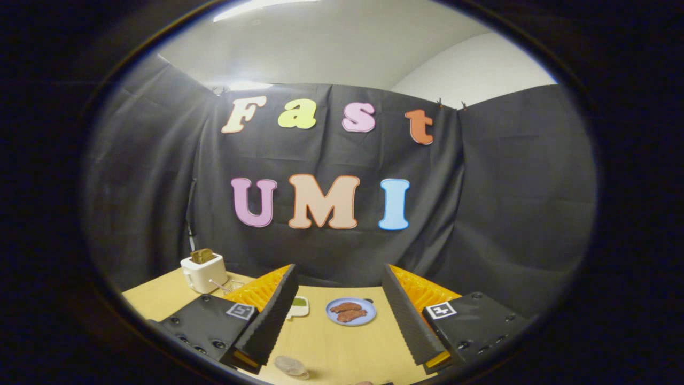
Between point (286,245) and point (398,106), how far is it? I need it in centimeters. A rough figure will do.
115 cm
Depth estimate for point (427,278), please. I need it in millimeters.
842 mm
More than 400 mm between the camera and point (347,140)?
yes
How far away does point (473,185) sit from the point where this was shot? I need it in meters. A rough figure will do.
0.79 m
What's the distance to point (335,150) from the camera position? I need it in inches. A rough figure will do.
35 in
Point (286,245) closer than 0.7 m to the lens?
no
